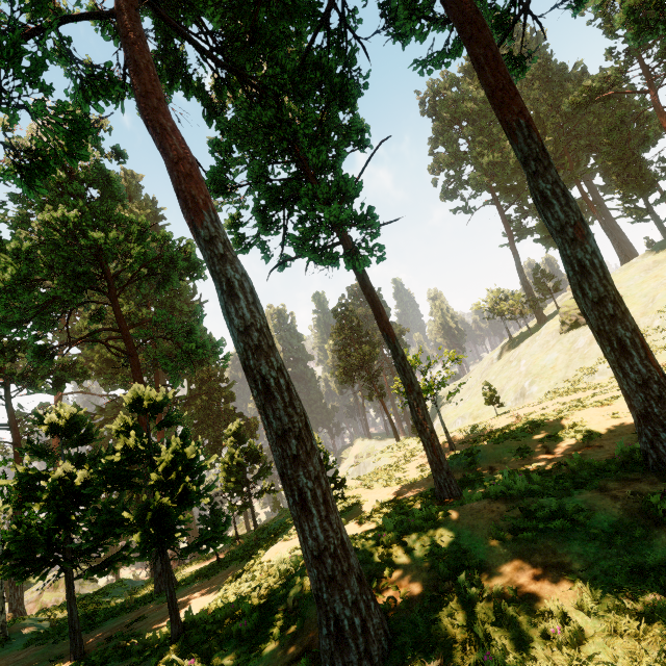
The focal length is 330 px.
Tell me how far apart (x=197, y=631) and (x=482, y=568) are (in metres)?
6.99

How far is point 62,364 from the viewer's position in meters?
28.5

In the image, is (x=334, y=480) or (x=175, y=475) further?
(x=334, y=480)

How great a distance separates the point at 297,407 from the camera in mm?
5379

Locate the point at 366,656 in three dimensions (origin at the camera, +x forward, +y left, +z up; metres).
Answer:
(4.61, -0.47, -4.48)

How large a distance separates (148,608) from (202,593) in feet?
9.62

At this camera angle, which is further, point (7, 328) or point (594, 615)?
point (7, 328)

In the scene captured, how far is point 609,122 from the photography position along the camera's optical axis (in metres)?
49.4

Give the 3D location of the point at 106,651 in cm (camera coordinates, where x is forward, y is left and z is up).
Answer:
(1034, 703, -990)

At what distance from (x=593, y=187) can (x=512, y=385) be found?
53.1m

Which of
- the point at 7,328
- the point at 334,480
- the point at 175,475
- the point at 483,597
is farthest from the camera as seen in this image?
the point at 7,328

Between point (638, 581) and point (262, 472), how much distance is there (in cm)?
2604

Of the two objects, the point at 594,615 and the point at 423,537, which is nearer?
the point at 594,615

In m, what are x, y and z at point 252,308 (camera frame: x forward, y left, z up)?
(5.55, 1.35, 0.41)

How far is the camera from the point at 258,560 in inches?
503

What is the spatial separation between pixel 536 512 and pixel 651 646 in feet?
8.90

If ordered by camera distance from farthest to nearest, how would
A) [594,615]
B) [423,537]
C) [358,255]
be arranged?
1. [358,255]
2. [423,537]
3. [594,615]

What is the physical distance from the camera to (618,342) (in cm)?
680

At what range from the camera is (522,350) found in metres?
47.2

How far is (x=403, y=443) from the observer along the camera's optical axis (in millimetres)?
35219

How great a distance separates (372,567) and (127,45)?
1200 cm

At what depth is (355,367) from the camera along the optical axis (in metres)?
50.2

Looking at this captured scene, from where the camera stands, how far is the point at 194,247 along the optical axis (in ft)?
71.8
